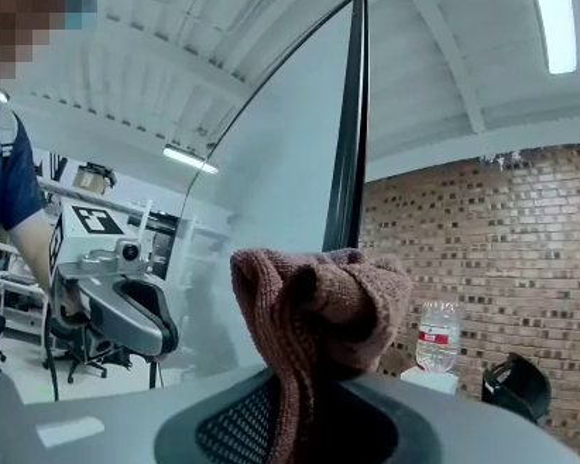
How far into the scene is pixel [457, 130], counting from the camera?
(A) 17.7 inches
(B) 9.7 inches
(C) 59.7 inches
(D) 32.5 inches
C
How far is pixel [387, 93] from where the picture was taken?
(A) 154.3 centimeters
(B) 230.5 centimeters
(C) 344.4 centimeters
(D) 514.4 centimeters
A
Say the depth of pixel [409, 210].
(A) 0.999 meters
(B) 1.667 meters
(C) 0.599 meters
B
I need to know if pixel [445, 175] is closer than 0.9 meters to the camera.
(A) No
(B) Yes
A
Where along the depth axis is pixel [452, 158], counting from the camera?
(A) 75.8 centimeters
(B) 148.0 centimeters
B
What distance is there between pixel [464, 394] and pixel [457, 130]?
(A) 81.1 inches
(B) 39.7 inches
A
